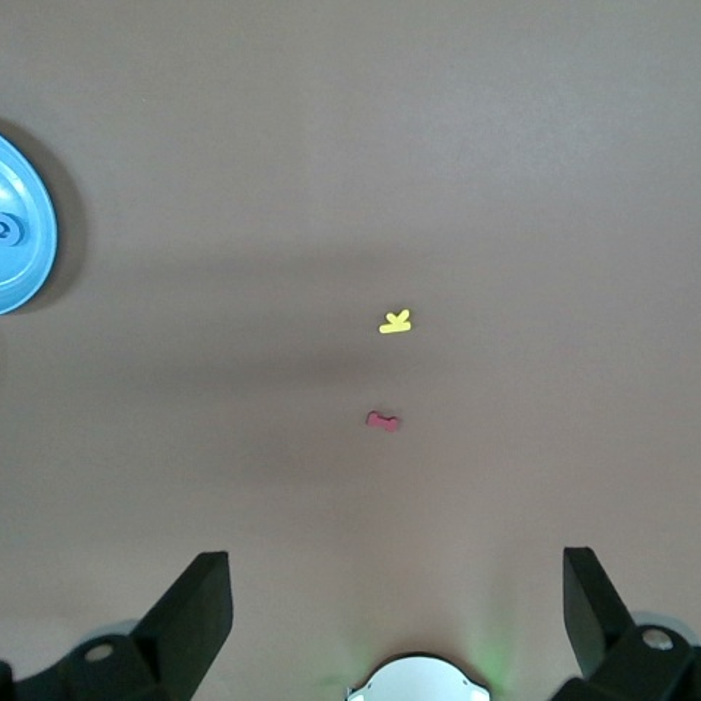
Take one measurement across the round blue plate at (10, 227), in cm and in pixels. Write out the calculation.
True size ≈ 16.1 cm
Opposite edges: (10, 145), (10, 310)
Size in the image = 310 - 145 = 165 px
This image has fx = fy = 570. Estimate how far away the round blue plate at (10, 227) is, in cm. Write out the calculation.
Depth = focal length * true size / size in the image = 570 * 16.1 / 165 = 55.6 cm
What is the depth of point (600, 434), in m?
0.650
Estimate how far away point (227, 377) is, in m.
0.621
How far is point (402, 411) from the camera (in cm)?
63.6
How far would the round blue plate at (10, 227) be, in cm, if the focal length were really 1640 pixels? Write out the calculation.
Depth = focal length * true size / size in the image = 1640 * 16.1 / 165 = 160.0 cm
